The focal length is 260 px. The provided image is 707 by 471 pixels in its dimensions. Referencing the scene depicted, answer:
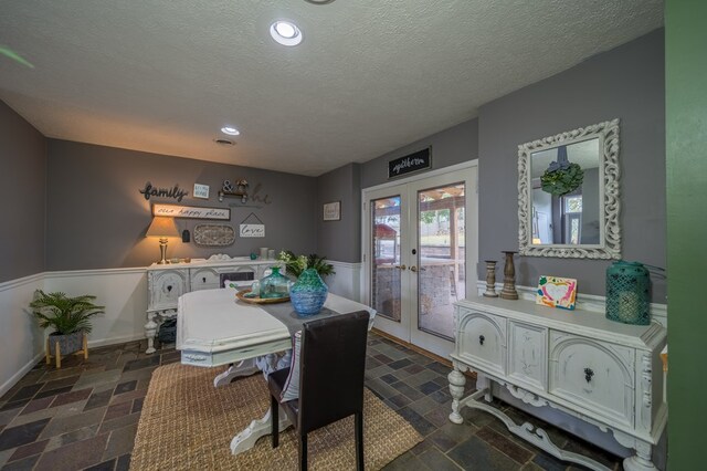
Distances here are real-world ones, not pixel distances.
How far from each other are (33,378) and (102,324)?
2.78ft

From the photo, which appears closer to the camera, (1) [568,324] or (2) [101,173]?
(1) [568,324]

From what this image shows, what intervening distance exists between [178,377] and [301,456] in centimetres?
192

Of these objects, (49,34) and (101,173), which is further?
(101,173)

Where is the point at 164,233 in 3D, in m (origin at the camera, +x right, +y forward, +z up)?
(-2.64, 3.62, 0.02)

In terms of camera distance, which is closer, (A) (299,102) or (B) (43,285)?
(A) (299,102)

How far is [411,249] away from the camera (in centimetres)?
337

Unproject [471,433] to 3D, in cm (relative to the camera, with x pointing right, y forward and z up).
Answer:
(83, 184, -140)

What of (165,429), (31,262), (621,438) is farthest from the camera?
(31,262)

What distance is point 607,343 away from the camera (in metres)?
1.35

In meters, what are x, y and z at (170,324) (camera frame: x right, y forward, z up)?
(-2.36, 3.35, -1.15)

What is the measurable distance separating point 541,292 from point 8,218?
4.56 metres

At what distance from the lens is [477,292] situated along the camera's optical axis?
2.47 m

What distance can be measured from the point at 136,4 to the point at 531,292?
3039 mm

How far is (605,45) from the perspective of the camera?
164cm

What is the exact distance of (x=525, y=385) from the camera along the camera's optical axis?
1635 mm

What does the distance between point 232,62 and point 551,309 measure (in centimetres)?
275

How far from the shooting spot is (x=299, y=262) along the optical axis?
2615mm

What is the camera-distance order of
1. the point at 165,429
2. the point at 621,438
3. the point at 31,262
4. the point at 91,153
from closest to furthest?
the point at 621,438
the point at 165,429
the point at 31,262
the point at 91,153

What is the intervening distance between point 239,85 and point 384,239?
258 centimetres

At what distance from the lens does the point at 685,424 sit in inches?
28.6

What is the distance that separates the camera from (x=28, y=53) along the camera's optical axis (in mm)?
1672

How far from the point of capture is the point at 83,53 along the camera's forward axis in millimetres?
1678
